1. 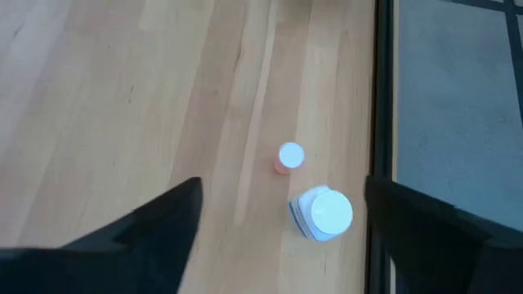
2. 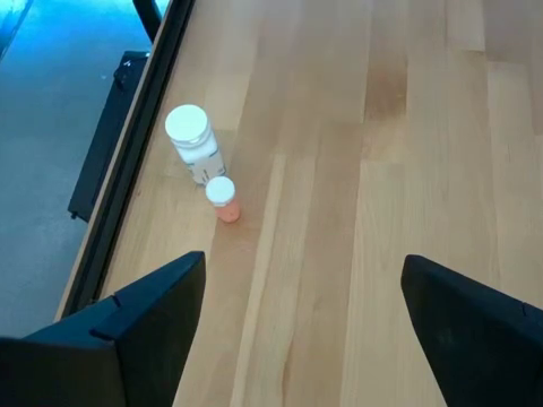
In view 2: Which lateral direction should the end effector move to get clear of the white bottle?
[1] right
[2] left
1
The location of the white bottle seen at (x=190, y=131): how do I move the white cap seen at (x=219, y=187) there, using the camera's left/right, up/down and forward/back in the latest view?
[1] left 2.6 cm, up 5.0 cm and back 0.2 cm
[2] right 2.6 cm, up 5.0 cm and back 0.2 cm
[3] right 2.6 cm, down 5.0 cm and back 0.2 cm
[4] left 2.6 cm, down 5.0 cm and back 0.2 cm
1
